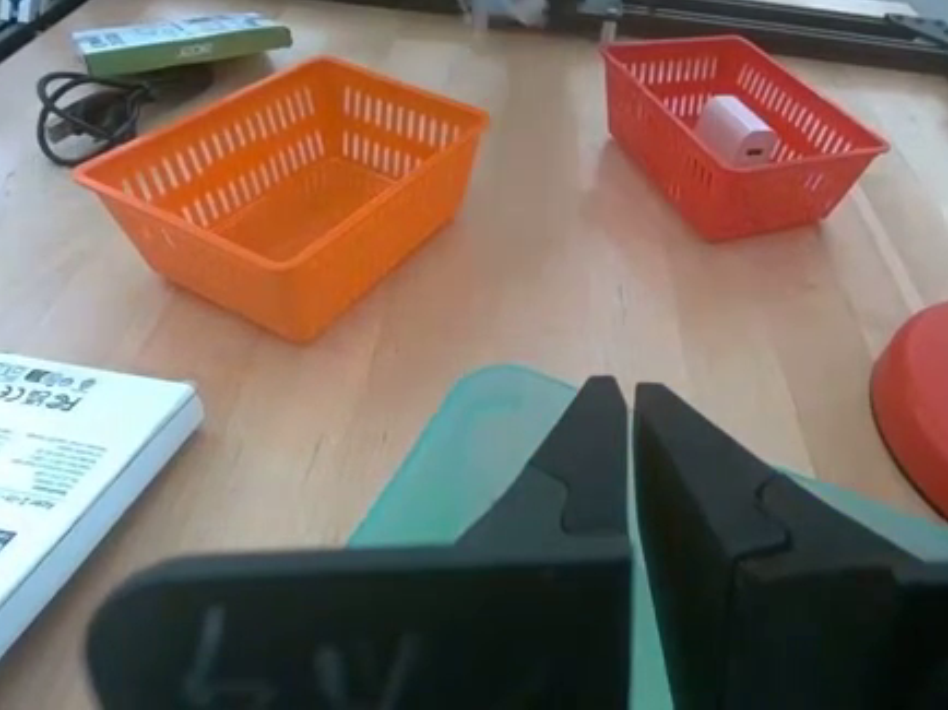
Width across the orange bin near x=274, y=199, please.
15.1 cm.
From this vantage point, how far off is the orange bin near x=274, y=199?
37.7 cm.
